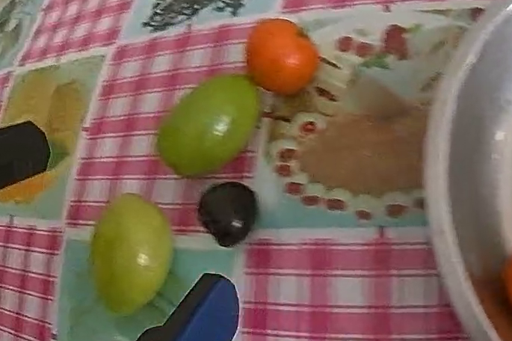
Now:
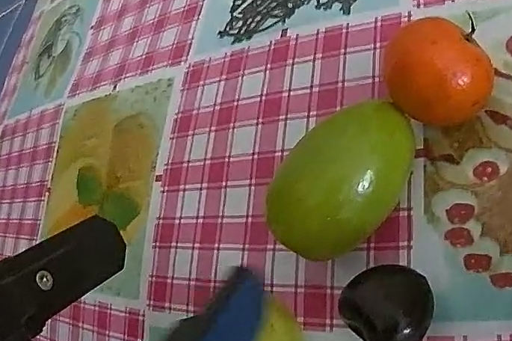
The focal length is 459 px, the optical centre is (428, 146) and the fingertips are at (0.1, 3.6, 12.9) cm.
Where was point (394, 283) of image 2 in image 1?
[231, 192]
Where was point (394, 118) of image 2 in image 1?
[246, 86]
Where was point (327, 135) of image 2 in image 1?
[200, 94]
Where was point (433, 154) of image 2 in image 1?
[274, 115]
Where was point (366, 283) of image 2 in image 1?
[214, 192]
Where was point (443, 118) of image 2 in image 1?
[278, 87]
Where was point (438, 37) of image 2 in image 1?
[277, 31]
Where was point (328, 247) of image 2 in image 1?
[194, 167]
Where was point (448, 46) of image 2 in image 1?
[283, 38]
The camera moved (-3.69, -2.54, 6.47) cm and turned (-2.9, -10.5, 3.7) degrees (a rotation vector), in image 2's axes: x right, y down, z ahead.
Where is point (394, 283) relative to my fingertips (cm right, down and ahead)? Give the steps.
Same point in image 1: (231, 192)
Lens distortion: large, but it mostly cancels out here
With the camera's turn undone = (231, 192) rotated by (2.9, 10.5, -3.7) degrees = (327, 176)
Parallax in y = 176 - 283 = -107 px
Pixels from centre = 176 - 146 = 30 px
Depth = (focal length * move down - pixels from centre * move ahead) / parallax = (459 * (-2.54) - 30 * 6.47) / (-107) = (-1165.86 - 194.1) / (-107) = -1359.96 / (-107) = 12.7 cm
Right of the camera = (x - centre x) * depth / focal length = (394 - 428) * 12.7 / 459 = -0.9 cm
Down from the camera = (y - centre y) * depth / focal length = (283 - 146) * 12.7 / 459 = 3.8 cm
From the fingertips = (right, down, depth) - fingertips = (-0.9, 3.8, 12.7) - (0.1, 3.6, 12.9) = (-1.0, 0.2, -0.2) cm
Would closing now pinch that exact spot? yes
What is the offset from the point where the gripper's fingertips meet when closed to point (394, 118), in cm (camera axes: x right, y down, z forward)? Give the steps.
Same point in image 1: (246, 86)
Lens distortion: too large to triangulate
Depth ~ 13.9 cm
Right of the camera = (x - centre x) * depth / focal length = (394 - 428) * 13.9 / 459 = -1.0 cm
Down from the camera = (y - centre y) * depth / focal length = (118 - 146) * 13.9 / 459 = -0.8 cm
From the fingertips = (right, down, depth) - fingertips = (-1.0, -0.8, 13.9) - (0.1, 3.6, 12.9) = (-1.1, -4.4, 1.0) cm
Would closing now pinch that exact spot? no
